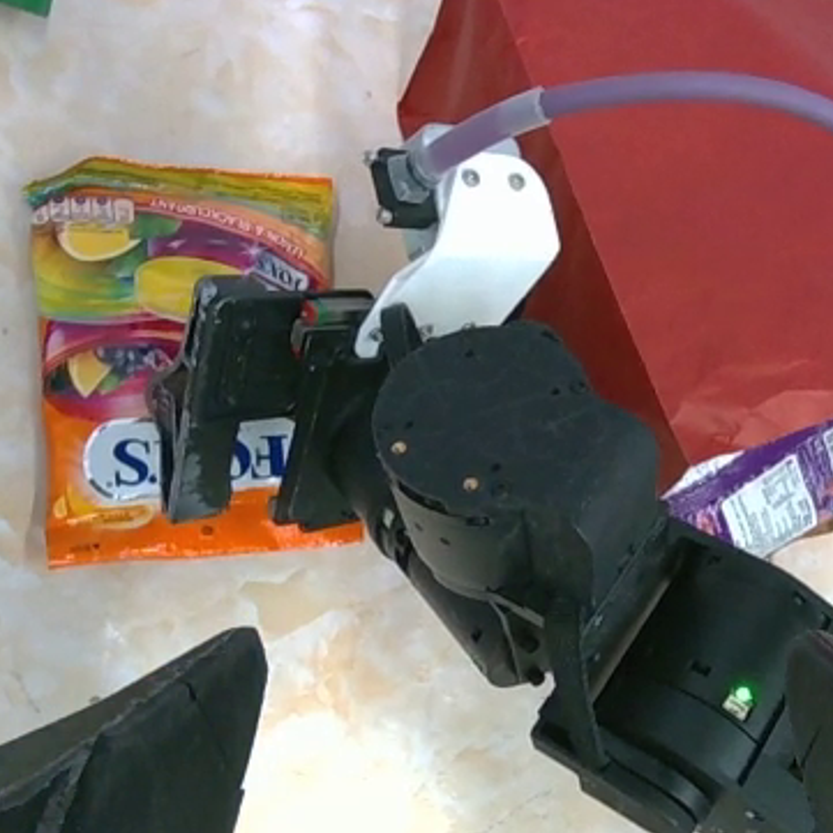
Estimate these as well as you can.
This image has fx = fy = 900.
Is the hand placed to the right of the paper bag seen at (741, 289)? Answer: No.
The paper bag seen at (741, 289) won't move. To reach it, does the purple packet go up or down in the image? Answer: up
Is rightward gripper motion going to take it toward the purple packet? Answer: Yes.
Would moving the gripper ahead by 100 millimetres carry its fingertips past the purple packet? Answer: No.
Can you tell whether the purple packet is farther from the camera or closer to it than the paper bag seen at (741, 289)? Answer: farther
